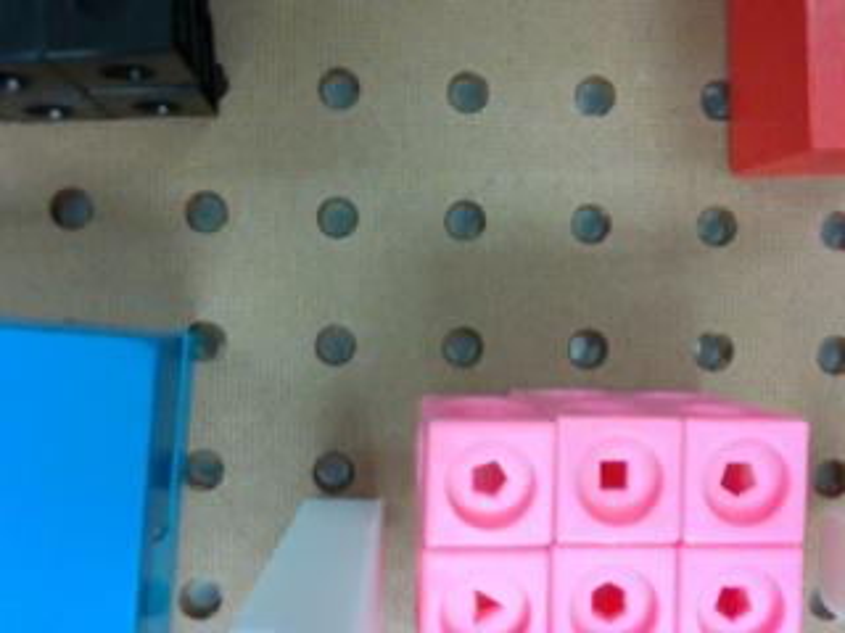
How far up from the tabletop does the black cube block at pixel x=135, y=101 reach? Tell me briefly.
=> As it sits, the black cube block at pixel x=135, y=101 is 1.7 centimetres tall.
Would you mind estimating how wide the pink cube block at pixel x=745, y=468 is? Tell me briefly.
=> The physical width of the pink cube block at pixel x=745, y=468 comes out to 1.9 centimetres.
